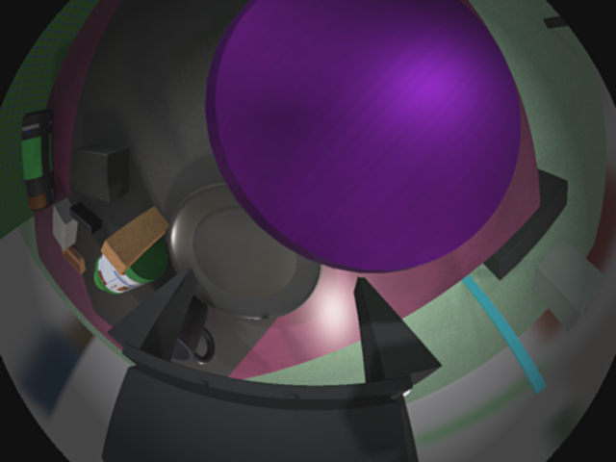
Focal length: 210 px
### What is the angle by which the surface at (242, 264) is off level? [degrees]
0

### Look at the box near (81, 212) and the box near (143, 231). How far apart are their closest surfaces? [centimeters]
9

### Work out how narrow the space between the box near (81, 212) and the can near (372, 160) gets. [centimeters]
23

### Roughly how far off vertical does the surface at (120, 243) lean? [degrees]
0

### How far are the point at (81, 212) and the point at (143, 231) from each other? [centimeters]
14

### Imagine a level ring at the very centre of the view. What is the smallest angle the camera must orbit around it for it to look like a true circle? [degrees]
27

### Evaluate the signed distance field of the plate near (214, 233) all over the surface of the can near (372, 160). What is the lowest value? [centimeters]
2

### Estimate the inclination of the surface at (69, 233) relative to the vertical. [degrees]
1

